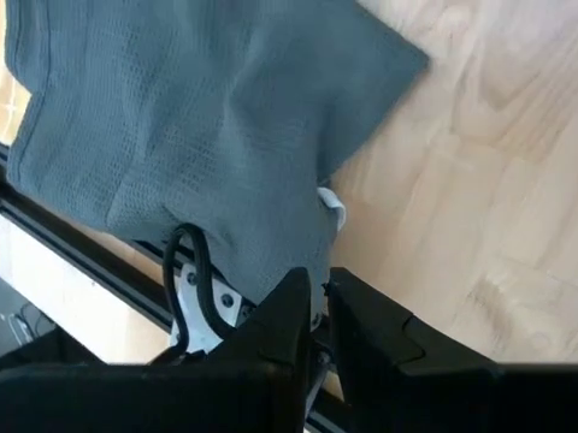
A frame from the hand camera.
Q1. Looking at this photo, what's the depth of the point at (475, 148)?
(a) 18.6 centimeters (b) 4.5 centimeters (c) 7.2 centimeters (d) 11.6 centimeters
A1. (a)

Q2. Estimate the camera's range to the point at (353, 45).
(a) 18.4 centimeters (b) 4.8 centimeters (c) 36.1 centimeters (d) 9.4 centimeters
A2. (a)

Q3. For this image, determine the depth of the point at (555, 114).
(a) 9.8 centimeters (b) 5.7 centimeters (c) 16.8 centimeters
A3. (c)

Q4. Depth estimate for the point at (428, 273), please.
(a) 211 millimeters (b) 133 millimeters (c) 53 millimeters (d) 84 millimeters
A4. (a)

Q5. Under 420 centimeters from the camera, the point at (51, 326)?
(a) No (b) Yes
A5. (b)

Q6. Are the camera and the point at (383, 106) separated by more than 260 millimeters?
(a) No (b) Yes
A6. (a)

